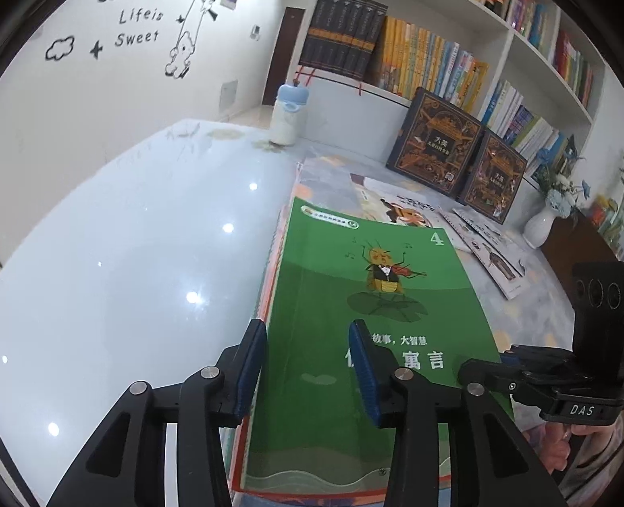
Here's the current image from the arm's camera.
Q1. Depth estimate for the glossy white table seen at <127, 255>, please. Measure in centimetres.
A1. roughly 19.5cm

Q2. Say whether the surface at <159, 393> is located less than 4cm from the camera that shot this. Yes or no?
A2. no

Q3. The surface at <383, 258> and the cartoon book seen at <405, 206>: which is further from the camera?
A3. the cartoon book seen at <405, 206>

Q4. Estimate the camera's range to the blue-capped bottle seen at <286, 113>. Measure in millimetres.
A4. roughly 441mm

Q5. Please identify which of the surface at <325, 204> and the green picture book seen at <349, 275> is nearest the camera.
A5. the green picture book seen at <349, 275>

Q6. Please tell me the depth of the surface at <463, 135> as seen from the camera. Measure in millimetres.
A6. roughly 481mm

